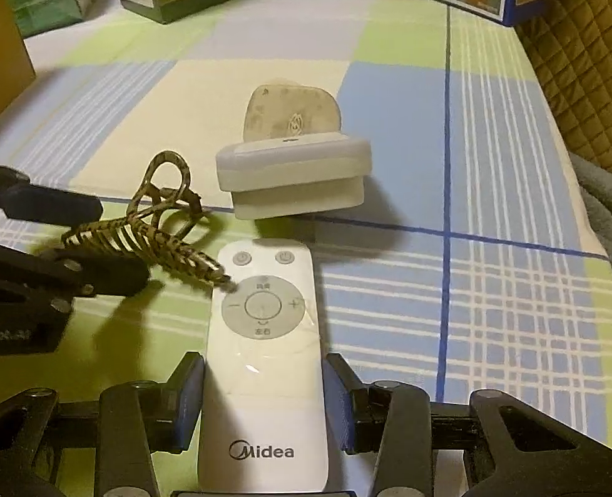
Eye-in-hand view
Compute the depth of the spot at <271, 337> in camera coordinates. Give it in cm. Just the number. 15.0
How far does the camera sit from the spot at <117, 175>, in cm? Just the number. 26.8
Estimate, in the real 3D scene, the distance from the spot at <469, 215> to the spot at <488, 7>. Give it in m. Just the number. 0.289
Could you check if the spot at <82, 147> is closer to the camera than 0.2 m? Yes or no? No.
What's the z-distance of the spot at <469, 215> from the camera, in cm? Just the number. 22.9
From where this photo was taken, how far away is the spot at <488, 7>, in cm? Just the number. 39.1
